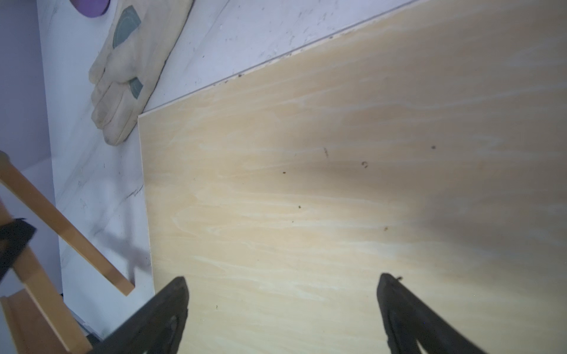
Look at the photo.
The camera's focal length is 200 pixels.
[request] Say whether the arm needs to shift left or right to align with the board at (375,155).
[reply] right
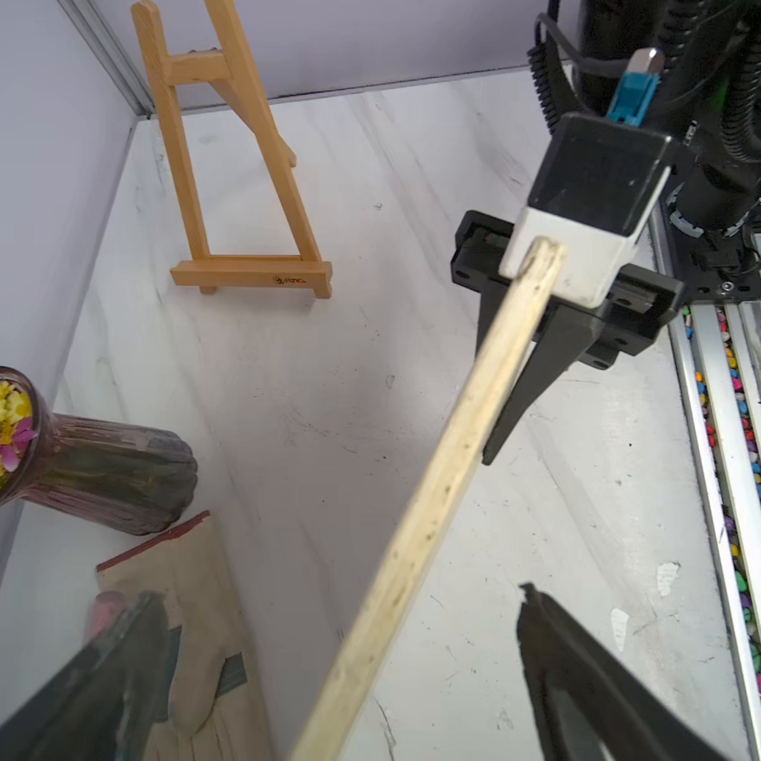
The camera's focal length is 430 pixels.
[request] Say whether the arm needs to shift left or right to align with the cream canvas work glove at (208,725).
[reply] left
